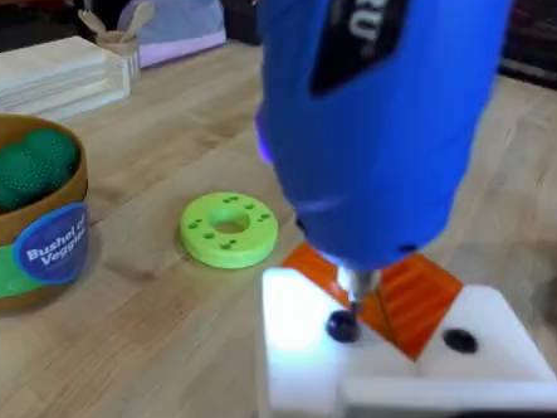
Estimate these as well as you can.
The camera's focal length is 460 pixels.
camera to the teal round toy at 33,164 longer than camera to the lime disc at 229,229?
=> Nope.
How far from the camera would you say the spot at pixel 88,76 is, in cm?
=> Roughly 59.6cm.
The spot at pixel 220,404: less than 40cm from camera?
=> Yep.
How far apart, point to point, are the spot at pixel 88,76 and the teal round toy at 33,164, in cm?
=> Roughly 32.9cm.
